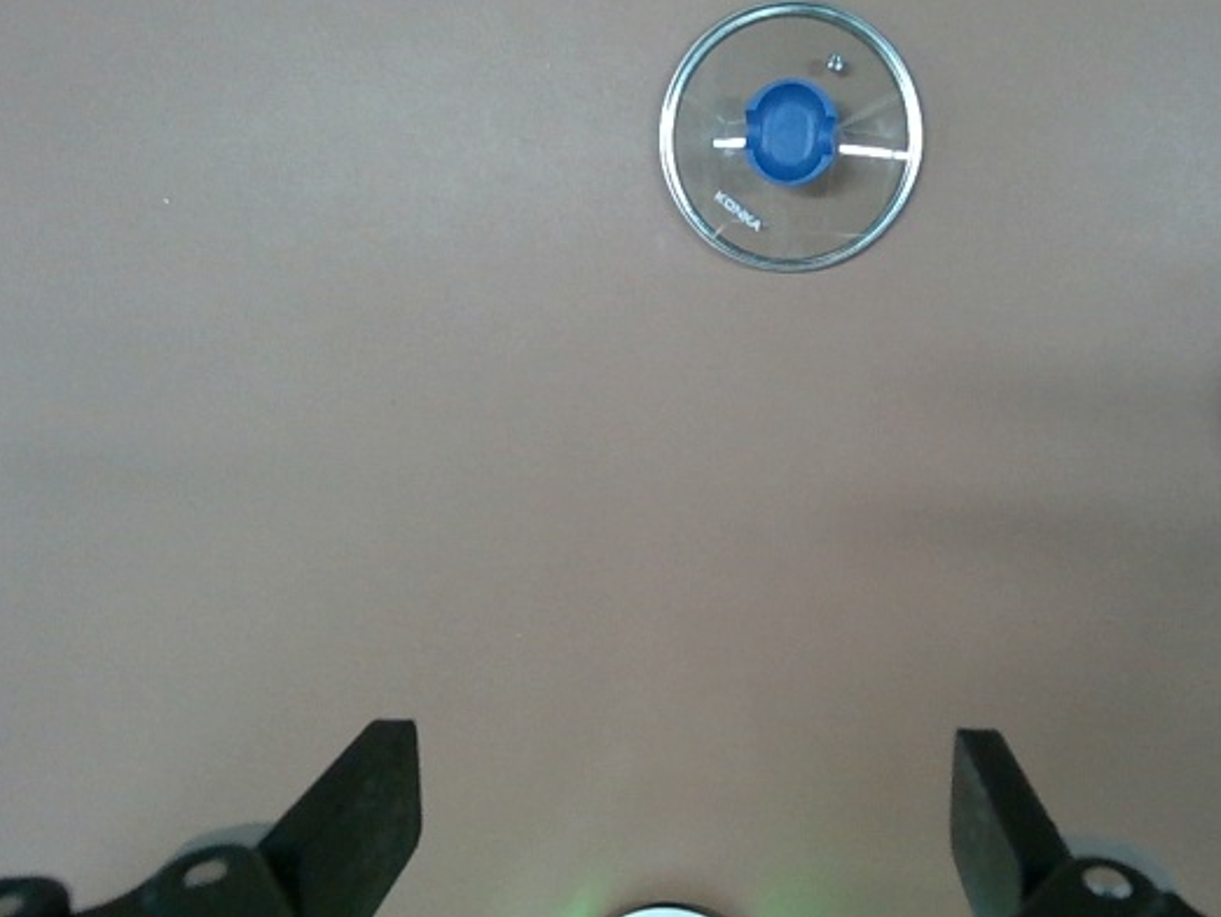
> I'm about to grab the lid at <789, 136>. How wide is it?
Options: 4.4 centimetres | 2.2 centimetres | 17.1 centimetres | 8.6 centimetres
17.1 centimetres
